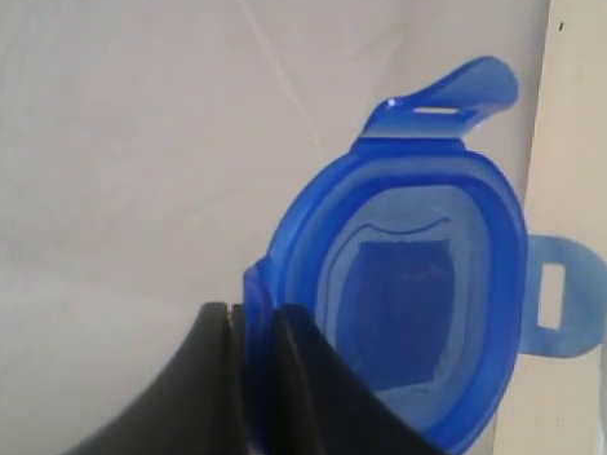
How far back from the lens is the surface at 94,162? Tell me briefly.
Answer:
47.7 centimeters, roughly.
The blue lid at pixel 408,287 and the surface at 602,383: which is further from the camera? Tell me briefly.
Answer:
The surface at 602,383, I'd say.
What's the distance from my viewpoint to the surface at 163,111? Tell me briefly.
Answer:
Maybe 49.2 centimeters.
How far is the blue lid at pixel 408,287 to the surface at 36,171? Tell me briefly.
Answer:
Around 37.9 centimeters.
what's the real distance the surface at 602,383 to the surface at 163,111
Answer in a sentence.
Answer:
It comes to 35.7 centimeters.
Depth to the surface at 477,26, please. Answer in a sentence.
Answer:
Its depth is about 55.6 centimeters.
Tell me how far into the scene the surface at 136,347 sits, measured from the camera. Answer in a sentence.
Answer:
I'd estimate 47.4 centimeters.
